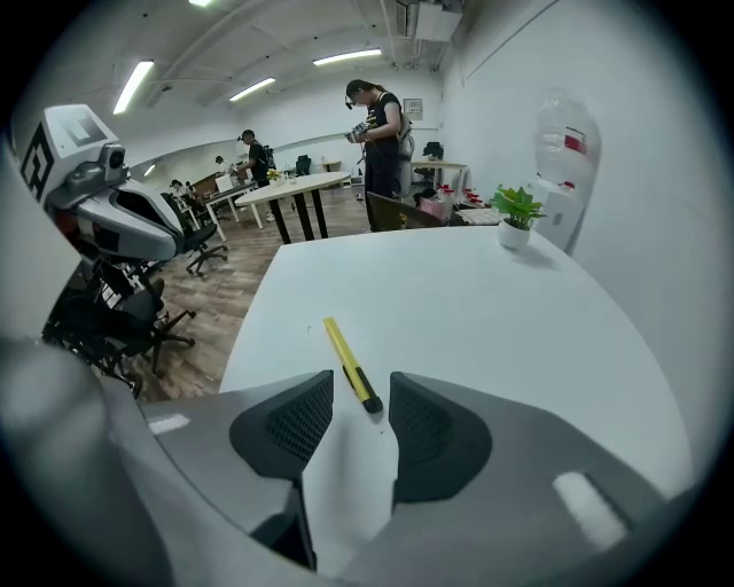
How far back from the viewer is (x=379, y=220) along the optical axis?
109.4cm

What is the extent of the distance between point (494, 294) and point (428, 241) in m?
0.146

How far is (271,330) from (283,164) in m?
5.986

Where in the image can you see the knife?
(349, 362)

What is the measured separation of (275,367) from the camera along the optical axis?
144 mm

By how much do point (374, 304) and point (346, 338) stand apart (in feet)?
0.170

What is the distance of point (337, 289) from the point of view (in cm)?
21.8

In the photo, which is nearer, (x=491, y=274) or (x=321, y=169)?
(x=491, y=274)

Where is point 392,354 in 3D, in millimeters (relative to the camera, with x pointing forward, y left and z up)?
(149, -24, -60)

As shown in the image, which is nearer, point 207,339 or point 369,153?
point 207,339

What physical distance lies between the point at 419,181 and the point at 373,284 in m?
5.005

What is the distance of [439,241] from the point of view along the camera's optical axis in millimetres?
289

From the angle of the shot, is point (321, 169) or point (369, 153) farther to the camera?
point (321, 169)

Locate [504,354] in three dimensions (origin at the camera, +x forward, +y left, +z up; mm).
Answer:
(132, -131, -63)

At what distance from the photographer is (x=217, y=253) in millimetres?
2128

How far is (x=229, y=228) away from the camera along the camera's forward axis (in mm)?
2979

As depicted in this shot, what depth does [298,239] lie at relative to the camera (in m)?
2.180

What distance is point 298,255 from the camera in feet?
0.950
